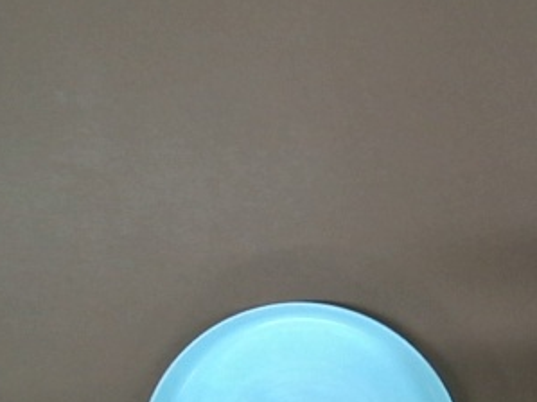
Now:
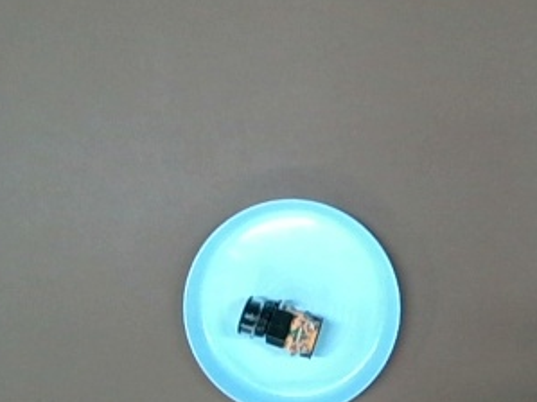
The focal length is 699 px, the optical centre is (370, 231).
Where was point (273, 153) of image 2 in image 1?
[264, 227]
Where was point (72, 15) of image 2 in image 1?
out of view
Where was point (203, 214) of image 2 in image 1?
[164, 322]
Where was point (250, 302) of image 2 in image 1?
out of view
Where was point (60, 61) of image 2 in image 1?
out of view
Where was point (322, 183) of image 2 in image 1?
[339, 271]
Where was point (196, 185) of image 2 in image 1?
[151, 280]
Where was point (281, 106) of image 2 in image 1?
[271, 157]
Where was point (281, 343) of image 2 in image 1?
out of view
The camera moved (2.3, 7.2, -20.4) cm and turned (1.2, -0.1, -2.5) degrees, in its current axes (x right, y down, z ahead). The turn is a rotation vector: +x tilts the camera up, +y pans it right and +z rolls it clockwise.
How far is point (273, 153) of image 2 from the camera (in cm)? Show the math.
In image 1: (264, 227)
Lens distortion: small
Without the rotation = (264, 227) rotated by (-1.2, 0.1, 2.5) degrees = (265, 237)
Shift in y = 237 − 153 = 84 px
Pixels from centre = 237 − 231 = 6 px
Depth = (focal length × move down − pixels from centre × move ahead) / shift = (699 × 7.2 − 6 × (-20.4)) / 84 = (5032.8 − (-122.4)) / 84 = 5155.2 / 84 = 61.4 cm
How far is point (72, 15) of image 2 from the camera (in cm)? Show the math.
In image 1: out of view, so can't triangulate
Depth ≈ 61.7 cm
